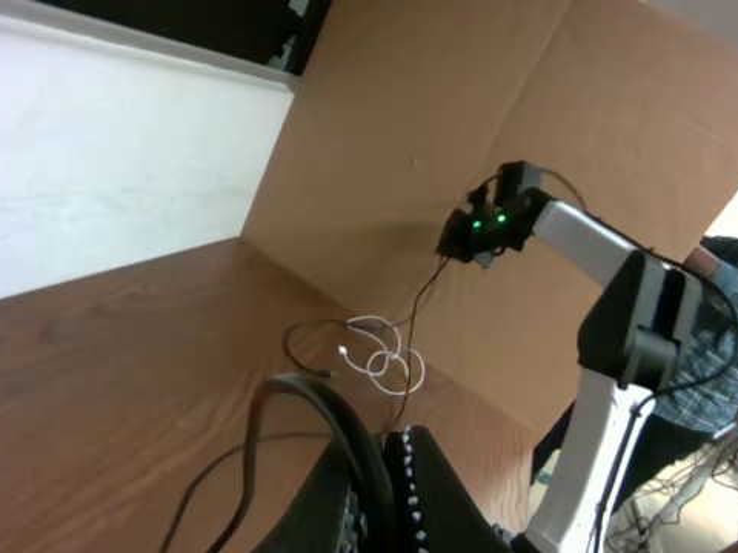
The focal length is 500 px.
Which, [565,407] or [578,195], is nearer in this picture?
[578,195]

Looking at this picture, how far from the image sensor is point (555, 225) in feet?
2.069

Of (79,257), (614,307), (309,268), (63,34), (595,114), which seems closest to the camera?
(614,307)

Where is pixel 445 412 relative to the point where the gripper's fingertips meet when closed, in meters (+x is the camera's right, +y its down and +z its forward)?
(0.147, 0.232, 0.875)

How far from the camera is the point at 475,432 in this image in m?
0.960

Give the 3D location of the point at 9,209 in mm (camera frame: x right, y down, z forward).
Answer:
(-451, -84, 636)

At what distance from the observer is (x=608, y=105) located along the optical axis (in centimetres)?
85.6

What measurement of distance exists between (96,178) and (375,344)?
0.607 metres

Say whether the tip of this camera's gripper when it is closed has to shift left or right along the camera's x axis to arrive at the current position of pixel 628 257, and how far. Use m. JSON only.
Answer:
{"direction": "right", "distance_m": 0.267}

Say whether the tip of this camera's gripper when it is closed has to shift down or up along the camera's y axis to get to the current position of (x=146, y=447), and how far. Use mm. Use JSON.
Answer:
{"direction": "down", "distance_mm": 172}

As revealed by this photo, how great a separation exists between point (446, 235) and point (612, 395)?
1.329 ft

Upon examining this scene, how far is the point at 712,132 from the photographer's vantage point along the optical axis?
2.662 ft

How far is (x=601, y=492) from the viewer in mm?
500

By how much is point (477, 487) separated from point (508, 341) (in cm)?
32.4

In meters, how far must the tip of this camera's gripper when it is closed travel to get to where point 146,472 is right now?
0.578

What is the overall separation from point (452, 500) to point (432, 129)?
0.971m

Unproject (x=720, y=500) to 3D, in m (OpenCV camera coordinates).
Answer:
(2.092, 1.334, 2.877)

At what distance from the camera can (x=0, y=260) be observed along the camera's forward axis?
0.663 m

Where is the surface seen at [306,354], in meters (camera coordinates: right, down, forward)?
(-0.114, 0.144, 0.927)

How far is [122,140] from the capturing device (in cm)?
73.0

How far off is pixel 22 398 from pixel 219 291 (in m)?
0.420

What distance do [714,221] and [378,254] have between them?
0.627 metres

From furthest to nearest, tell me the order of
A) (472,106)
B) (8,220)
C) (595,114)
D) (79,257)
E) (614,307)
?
(472,106) > (595,114) > (79,257) > (8,220) > (614,307)

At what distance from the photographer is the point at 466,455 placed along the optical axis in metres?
0.882

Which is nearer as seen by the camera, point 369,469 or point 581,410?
point 369,469

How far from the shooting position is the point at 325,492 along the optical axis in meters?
0.068

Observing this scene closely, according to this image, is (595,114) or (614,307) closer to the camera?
(614,307)
